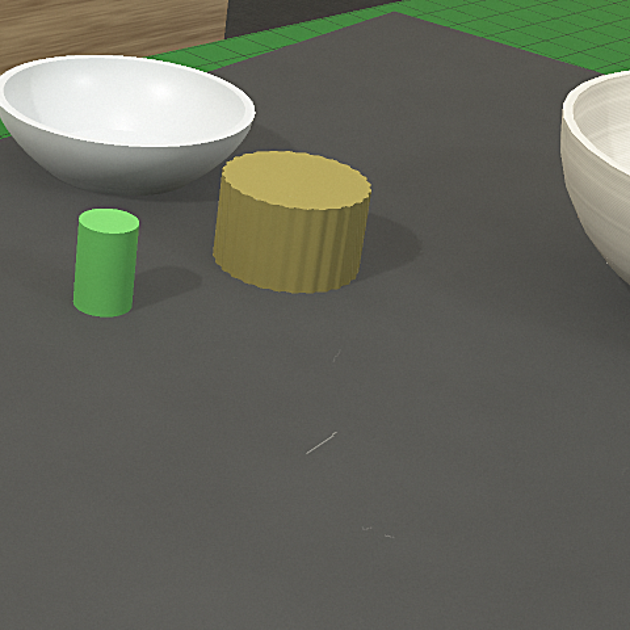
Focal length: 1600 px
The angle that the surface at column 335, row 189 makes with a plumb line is 90 deg.
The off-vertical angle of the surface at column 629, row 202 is 7 deg.
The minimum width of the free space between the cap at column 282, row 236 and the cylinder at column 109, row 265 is 3.8 centimetres.
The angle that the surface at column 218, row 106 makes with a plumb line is 28 deg.
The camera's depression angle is 27 deg.
